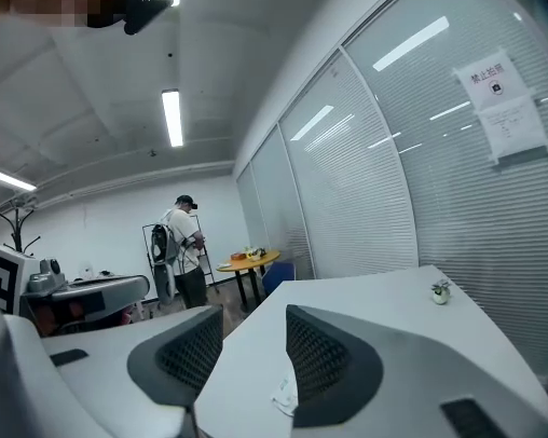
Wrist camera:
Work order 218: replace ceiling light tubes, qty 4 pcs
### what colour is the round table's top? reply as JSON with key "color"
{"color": "yellow"}

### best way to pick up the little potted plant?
grip the pot gently, keep it upright

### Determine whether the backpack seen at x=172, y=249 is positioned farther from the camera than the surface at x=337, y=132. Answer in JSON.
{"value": true}

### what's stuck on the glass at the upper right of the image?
paper notices

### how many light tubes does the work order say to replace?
The work order says to replace 4 light tubes.

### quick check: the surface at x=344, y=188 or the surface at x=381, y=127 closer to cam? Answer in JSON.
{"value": "surface at x=381, y=127"}

